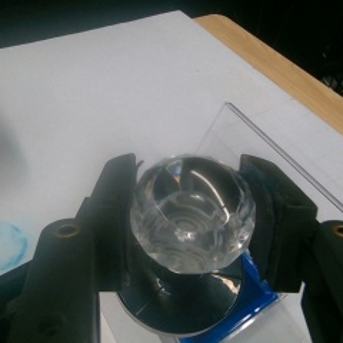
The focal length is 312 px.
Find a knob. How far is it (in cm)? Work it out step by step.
Location: (192, 213)
Edge pixels: (193, 156), (193, 273)
Size in the image = 273 - 156 = 117 px
Real size ≈ 3.4 cm
Depth = focal length × real size / size in the image = 312 × 3.4 / 117 = 9.1 cm
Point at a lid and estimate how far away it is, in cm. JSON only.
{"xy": [230, 135], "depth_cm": 25.5}
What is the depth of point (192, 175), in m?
0.09
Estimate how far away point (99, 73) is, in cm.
41.9
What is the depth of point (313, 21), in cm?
138.2
